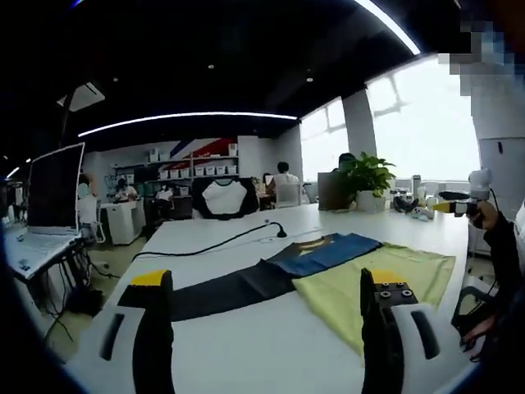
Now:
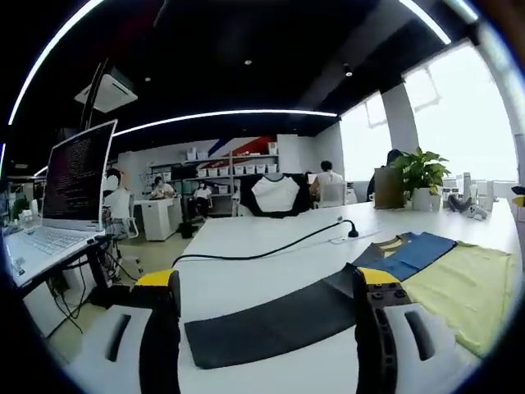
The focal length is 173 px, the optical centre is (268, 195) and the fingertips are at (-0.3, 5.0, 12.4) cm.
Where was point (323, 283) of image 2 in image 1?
[236, 274]
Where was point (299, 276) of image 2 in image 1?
[220, 268]
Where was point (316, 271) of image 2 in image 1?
[234, 265]
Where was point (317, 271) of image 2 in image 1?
[236, 265]
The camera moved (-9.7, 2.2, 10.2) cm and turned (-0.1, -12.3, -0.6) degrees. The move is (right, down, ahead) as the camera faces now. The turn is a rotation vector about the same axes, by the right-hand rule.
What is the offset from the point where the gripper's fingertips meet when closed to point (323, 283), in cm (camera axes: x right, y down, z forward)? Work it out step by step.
Match in image 1: (236, 274)
Lens distortion: too large to triangulate
Estimated depth ≈ 27.3 cm
Right of the camera ≈ 10.1 cm
Down from the camera ≈ 16.1 cm
From the fingertips = (right, down, depth) − fingertips = (10.1, 16.1, 27.3) − (-0.3, 5.0, 12.4) = (10.4, 11.1, 14.9) cm
If I closed now, would that point be between the fingertips? no
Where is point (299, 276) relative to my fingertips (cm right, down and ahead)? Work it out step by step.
Match in image 1: (220, 268)
Lens distortion: too large to triangulate
Estimated depth ≈ 31.5 cm
Right of the camera ≈ 6.3 cm
Down from the camera ≈ 16.3 cm
From the fingertips = (right, down, depth) − fingertips = (6.3, 16.3, 31.5) − (-0.3, 5.0, 12.4) = (6.6, 11.3, 19.1) cm
If I closed now, would that point be between the fingertips? no
